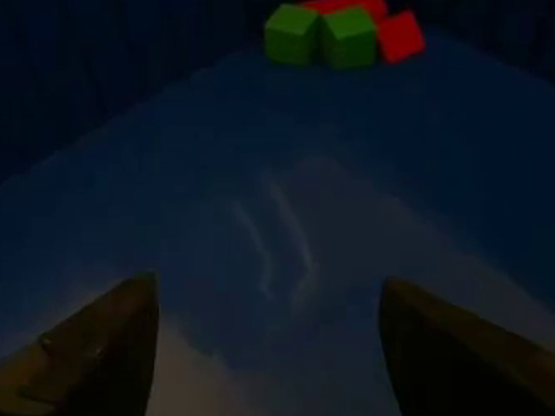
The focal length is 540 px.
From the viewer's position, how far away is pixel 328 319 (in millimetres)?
269

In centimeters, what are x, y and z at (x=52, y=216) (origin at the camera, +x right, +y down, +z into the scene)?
(-13.8, 0.5, 31.5)

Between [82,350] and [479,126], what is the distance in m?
0.320

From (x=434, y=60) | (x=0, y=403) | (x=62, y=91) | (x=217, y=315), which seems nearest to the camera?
(x=0, y=403)

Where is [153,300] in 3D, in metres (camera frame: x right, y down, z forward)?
(-0.023, 0.017, 0.098)

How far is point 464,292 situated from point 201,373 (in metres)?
0.134

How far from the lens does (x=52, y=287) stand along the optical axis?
0.931 feet

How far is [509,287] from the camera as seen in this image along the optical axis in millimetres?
275

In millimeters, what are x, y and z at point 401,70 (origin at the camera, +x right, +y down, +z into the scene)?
(84, -95, 383)

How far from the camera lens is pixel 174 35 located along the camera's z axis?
0.359 meters

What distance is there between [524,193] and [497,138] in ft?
0.140

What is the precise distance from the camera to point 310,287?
0.280 meters

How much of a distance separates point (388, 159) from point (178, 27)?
0.164 meters

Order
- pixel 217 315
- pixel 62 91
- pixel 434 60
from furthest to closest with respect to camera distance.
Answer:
pixel 434 60, pixel 62 91, pixel 217 315

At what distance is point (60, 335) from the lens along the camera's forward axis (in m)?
0.074

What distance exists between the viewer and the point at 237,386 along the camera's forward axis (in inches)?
9.76

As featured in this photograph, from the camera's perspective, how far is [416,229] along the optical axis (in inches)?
11.82

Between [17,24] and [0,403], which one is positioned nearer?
[0,403]

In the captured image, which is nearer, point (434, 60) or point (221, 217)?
point (221, 217)

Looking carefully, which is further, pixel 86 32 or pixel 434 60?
pixel 434 60

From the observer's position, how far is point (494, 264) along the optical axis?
0.284 metres

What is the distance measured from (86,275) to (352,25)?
0.785ft
